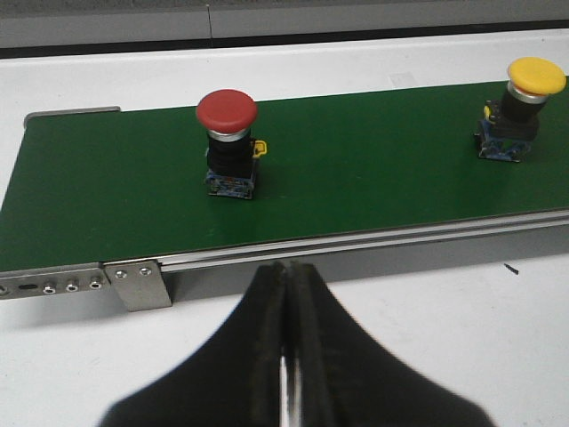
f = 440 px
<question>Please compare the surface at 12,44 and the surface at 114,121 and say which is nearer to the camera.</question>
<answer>the surface at 114,121</answer>
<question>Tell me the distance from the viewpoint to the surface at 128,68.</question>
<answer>~53.2 centimeters</answer>
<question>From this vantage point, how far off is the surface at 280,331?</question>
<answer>~8.5 centimeters</answer>
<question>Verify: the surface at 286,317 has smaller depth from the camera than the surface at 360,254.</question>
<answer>yes</answer>
